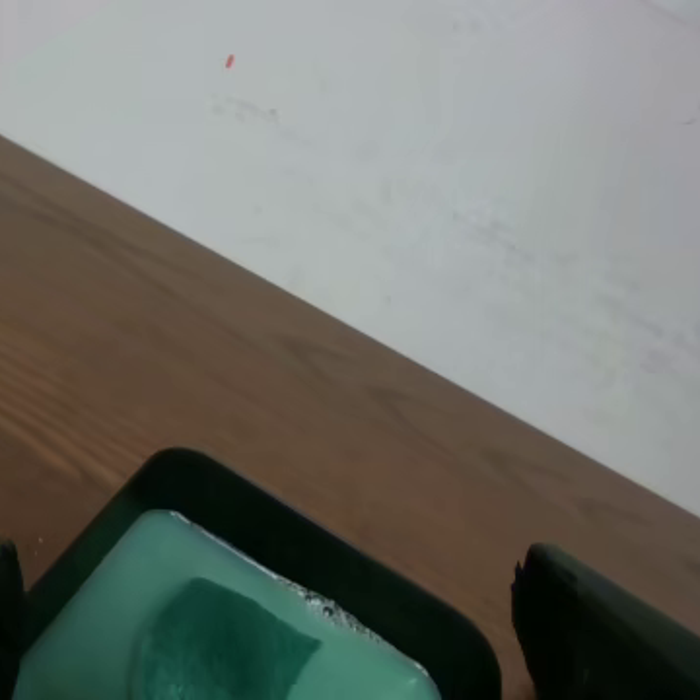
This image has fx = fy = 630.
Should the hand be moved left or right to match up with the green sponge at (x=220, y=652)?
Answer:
left
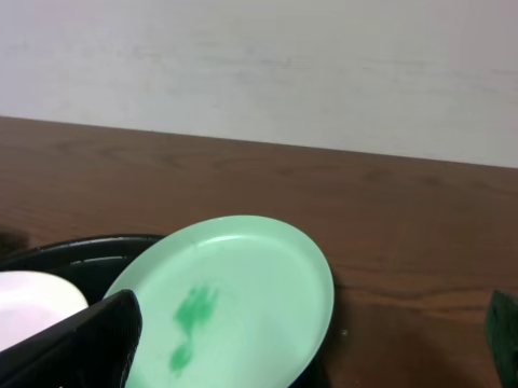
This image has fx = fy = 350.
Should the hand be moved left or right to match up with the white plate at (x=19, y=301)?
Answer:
left
